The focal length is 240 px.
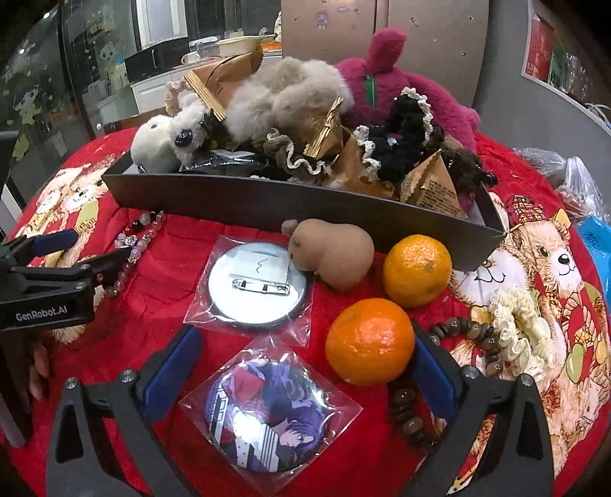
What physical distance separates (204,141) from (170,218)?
6.4cm

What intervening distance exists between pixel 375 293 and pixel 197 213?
12.9 cm

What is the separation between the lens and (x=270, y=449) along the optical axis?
0.239 feet

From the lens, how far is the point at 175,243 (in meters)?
0.15

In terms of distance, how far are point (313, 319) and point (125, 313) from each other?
0.381 feet

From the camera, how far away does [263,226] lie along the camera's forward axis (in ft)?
0.48

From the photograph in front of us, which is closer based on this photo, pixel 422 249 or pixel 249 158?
pixel 422 249

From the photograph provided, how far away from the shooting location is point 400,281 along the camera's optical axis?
105mm

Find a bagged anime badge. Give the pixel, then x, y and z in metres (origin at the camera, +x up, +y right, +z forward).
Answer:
(267, 413), at (-0.067, -0.014, 0.084)

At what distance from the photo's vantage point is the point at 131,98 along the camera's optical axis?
1266 millimetres

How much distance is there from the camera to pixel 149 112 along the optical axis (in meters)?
0.42

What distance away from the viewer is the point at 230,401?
0.286 feet

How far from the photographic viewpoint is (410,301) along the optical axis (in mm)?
107

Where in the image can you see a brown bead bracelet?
(469, 333)

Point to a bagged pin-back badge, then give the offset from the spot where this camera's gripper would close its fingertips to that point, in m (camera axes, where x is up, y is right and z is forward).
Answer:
(256, 287), offset (0.020, -0.024, -0.007)

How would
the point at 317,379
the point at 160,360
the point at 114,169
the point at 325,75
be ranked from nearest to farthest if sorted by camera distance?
1. the point at 160,360
2. the point at 317,379
3. the point at 325,75
4. the point at 114,169

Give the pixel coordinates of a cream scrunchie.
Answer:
(515, 329)

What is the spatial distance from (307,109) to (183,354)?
0.13 m

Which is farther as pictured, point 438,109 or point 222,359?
point 438,109

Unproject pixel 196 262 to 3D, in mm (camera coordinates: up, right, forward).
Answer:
(-4, -64, 137)

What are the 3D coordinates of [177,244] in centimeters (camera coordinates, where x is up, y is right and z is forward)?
(0.8, -8.4, 14.6)

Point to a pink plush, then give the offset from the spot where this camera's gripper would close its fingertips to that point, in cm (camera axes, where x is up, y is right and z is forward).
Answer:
(385, 69), offset (19.3, 7.1, 1.1)

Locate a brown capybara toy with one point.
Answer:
(332, 252)
